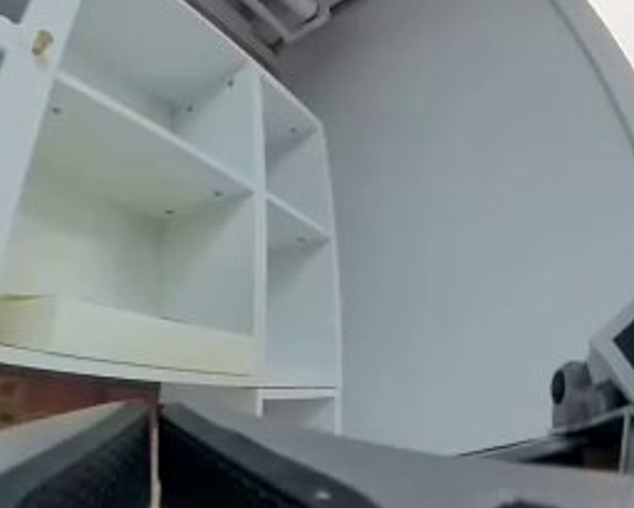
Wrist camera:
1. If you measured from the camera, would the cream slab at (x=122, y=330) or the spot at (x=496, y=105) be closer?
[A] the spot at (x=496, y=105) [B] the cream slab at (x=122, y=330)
B
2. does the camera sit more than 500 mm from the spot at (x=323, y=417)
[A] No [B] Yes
B
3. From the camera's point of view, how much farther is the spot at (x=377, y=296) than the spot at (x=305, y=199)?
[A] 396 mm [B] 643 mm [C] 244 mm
C
